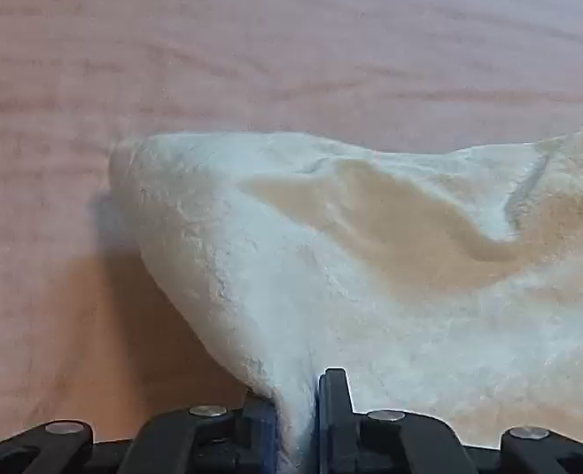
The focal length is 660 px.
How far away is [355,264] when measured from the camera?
0.610ft

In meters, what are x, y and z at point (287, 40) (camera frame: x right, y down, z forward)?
(-0.003, -0.110, 0.363)

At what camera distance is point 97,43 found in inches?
13.10

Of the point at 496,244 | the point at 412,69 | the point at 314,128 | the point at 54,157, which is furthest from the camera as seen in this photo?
the point at 412,69

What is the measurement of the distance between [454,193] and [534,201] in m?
0.028

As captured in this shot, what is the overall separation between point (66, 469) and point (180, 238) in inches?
3.43

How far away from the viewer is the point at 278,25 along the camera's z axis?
0.374m

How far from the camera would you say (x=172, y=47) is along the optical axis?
0.342 metres

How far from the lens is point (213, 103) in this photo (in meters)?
0.311

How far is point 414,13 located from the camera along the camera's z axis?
0.412 metres

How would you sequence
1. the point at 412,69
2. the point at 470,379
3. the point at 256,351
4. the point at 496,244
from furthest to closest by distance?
the point at 412,69 → the point at 496,244 → the point at 470,379 → the point at 256,351

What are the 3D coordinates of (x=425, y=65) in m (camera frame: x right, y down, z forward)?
(0.077, -0.098, 0.367)

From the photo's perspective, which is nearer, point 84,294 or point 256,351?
point 256,351

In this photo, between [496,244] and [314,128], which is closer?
[496,244]

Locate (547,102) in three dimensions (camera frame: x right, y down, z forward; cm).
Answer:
(14.8, -7.8, 36.0)

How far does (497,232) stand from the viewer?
0.200 meters

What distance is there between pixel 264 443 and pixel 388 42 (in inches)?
12.47

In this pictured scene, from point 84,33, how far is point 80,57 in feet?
0.081

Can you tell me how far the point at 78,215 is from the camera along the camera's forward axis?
0.792 ft

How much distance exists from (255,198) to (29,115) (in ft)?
0.510

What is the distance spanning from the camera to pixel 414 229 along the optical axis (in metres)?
0.197

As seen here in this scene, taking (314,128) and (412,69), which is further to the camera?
(412,69)
